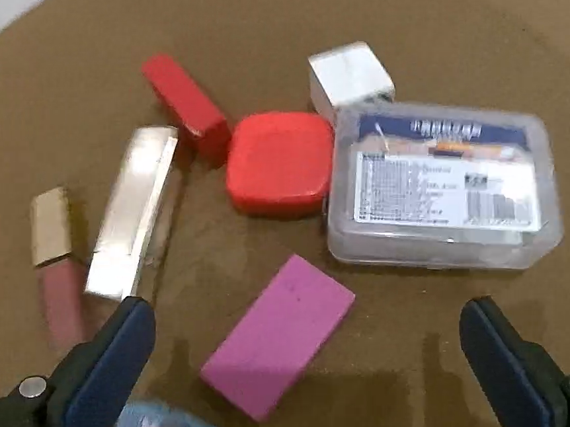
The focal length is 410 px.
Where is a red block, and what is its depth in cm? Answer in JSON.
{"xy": [195, 113], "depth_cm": 17.5}
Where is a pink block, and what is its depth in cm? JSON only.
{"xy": [301, 307], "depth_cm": 14.4}
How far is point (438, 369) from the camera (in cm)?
14.4
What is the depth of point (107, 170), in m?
0.195
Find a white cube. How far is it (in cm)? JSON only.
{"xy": [349, 74], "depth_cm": 16.8}
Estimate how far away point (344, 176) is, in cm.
14.7
